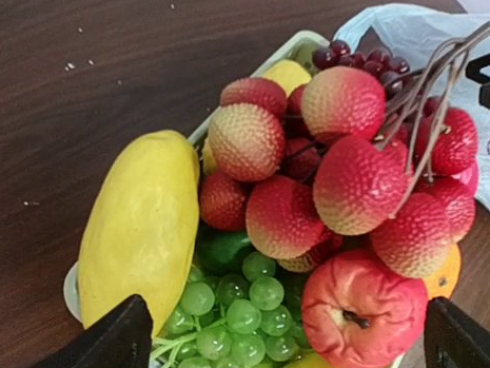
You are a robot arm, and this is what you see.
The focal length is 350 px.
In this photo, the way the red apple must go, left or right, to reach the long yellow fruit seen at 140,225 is left.
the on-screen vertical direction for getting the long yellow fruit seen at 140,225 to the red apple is down
